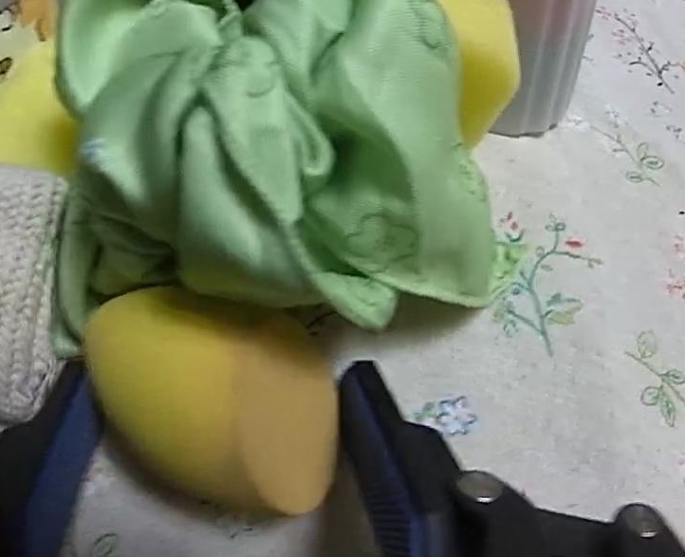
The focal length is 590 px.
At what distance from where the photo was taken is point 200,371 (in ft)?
0.301

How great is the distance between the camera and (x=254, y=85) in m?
0.082

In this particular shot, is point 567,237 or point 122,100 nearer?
point 122,100

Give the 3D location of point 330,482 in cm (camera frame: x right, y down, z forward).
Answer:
(-0.1, 3.9, 10.8)

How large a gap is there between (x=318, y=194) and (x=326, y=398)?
0.039m

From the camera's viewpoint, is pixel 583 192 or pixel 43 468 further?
pixel 583 192

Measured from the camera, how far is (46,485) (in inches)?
2.98

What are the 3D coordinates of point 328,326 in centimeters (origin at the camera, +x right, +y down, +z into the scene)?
(-0.3, 1.2, 13.9)

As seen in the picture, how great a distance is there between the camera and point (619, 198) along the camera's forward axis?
17.3 centimetres

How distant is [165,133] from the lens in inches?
3.19

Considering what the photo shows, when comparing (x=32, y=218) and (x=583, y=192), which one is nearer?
(x=32, y=218)

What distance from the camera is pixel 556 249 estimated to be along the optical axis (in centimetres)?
15.9

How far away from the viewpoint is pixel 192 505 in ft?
0.369

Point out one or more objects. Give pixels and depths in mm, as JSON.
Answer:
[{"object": "yellow egg-shaped sponge", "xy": [215, 396], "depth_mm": 90}, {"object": "crumpled green cloth", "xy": [273, 150], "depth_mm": 84}]

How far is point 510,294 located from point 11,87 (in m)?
0.150

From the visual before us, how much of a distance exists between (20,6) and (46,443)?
0.132 meters

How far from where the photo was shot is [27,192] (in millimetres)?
104

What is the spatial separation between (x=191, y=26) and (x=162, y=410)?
68 mm
